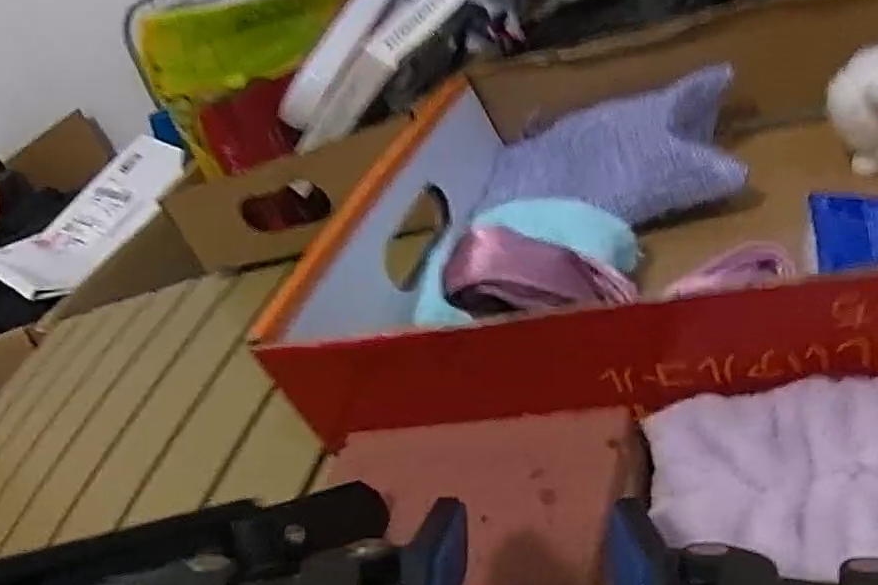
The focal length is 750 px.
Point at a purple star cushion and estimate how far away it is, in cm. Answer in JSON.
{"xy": [642, 158], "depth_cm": 31.3}
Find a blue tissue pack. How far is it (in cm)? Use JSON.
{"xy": [859, 230], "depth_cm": 21.4}
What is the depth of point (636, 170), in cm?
31.4
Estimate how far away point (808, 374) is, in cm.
17.8
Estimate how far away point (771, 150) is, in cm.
34.4
